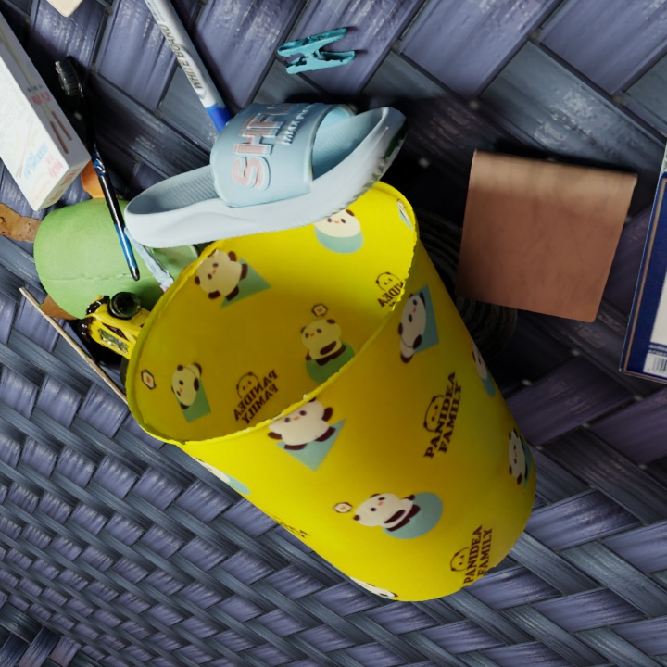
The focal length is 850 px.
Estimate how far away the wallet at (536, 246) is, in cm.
56.9
